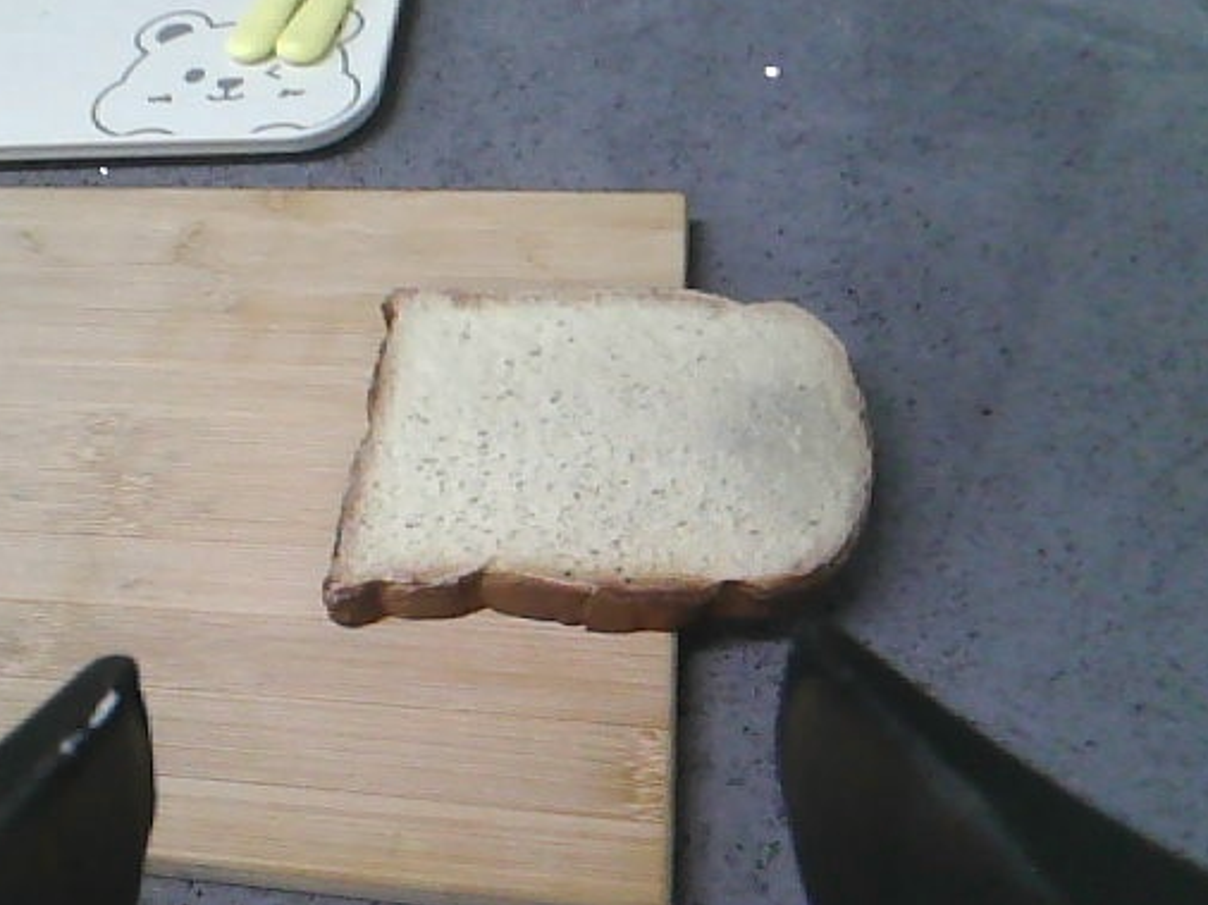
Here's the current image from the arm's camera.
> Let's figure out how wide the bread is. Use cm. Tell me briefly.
Probably around 13.5 cm.
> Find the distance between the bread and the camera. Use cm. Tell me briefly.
Approximately 31.3 cm.
